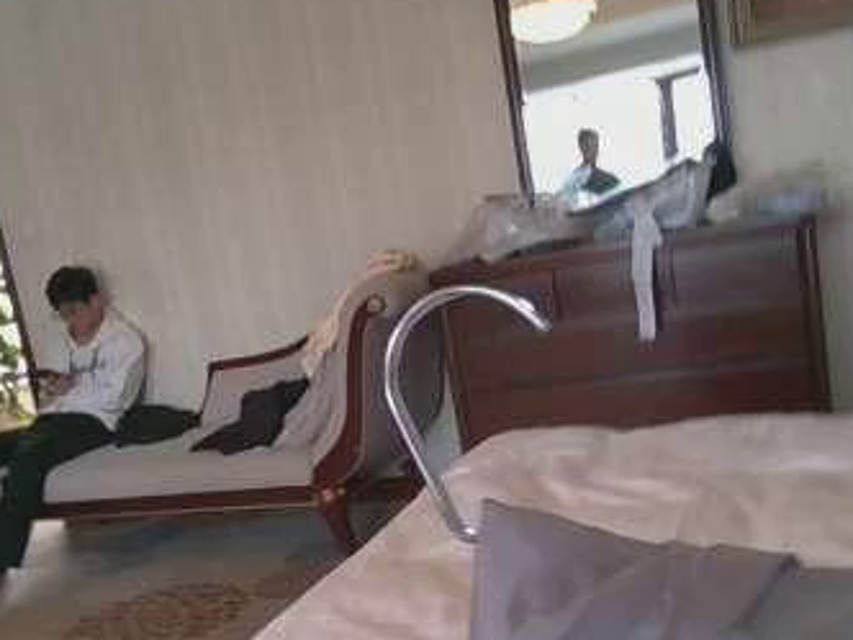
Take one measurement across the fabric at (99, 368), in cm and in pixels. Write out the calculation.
Physical span ~ 47.6 cm
Opposite edges: (87, 416), (114, 311)
Span in the image = sqrt((114 - 87)**2 + (416 - 311)**2) = 108 px
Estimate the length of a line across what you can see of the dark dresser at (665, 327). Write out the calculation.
Physical span ~ 115.0 cm
Opposite edges: (447, 350), (820, 312)
Span in the image = sqrt((820 - 447)**2 + (350 - 312)**2) = 375 px
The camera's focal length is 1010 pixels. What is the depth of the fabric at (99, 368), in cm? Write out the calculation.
Distance from the camera = focal length * physical span / span in the image = 1010 * 47.6 / 108 = 445.1 cm
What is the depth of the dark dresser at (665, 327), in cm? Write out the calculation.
Distance from the camera = focal length * physical span / span in the image = 1010 * 115.0 / 375 = 309.7 cm
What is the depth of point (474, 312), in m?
3.257
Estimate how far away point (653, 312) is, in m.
3.016
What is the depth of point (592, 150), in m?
3.430
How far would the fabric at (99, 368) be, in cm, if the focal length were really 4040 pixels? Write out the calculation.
Distance from the camera = focal length * physical span / span in the image = 4040 * 47.6 / 108 = 1780.6 cm
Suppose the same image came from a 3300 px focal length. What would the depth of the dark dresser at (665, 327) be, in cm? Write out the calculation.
Distance from the camera = focal length * physical span / span in the image = 3300 * 115.0 / 375 = 1012.0 cm
